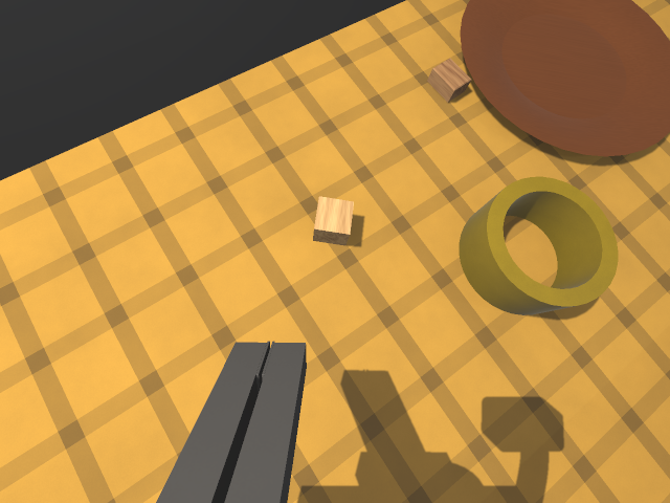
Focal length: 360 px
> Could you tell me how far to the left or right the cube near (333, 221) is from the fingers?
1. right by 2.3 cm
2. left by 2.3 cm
1. right by 2.3 cm
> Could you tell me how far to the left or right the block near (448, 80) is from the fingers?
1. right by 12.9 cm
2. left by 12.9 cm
1. right by 12.9 cm
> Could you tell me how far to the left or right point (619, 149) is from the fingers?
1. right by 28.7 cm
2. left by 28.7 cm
1. right by 28.7 cm
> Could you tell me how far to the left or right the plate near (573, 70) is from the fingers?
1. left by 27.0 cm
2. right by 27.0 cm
2. right by 27.0 cm
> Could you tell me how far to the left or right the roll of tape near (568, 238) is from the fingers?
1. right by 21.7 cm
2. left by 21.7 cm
1. right by 21.7 cm
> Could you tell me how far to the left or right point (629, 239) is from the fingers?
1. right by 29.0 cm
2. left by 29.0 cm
1. right by 29.0 cm
